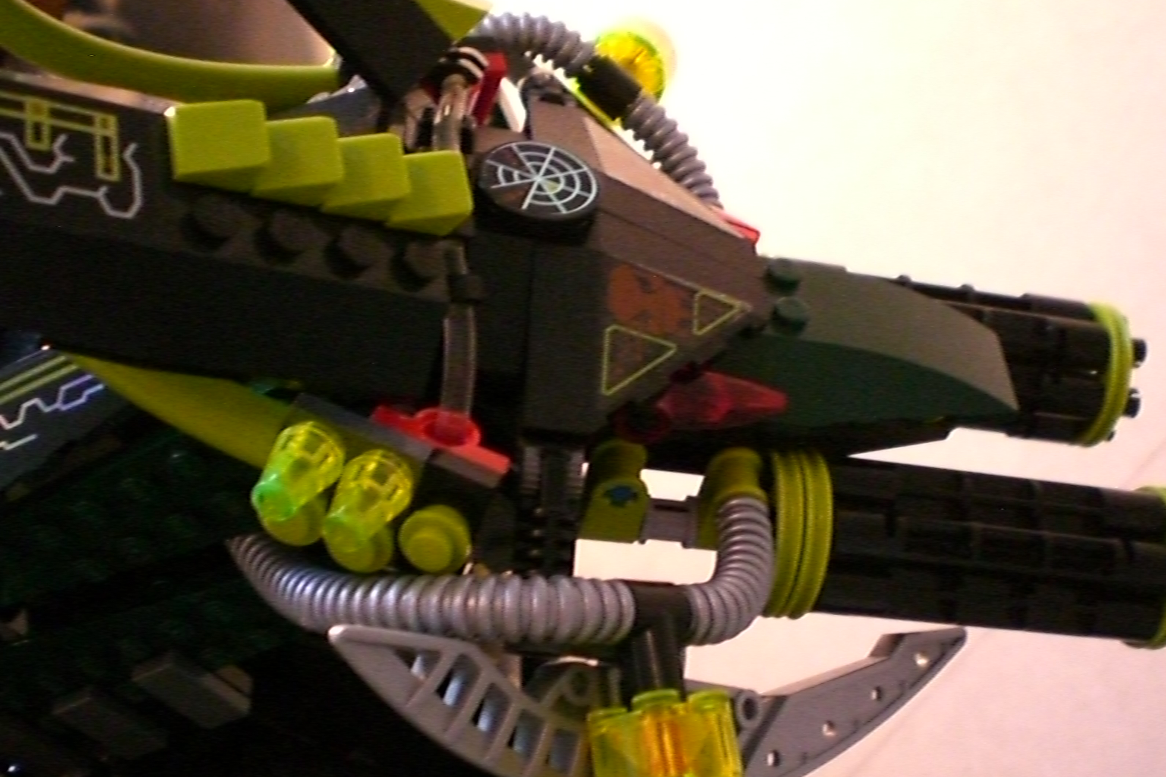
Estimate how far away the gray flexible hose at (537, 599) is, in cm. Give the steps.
Edge pixels: (255, 592), (773, 551)
Real size ~ 6.3 cm
Apparent size = sqrt((773 - 255)**2 + (592 - 551)**2) = 520 px
Focal length ~ 1510 px
Distance = focal length * real size / apparent size = 1510 * 6.3 / 520 = 18.3 cm
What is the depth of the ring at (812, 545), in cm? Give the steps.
Edge pixels: (814, 451), (812, 609)
Real size ~ 2.3 cm
Apparent size = sqrt((814 - 812)**2 + (609 - 451)**2) = 158 px
Distance = focal length * real size / apparent size = 1510 * 2.3 / 158 = 22.0 cm
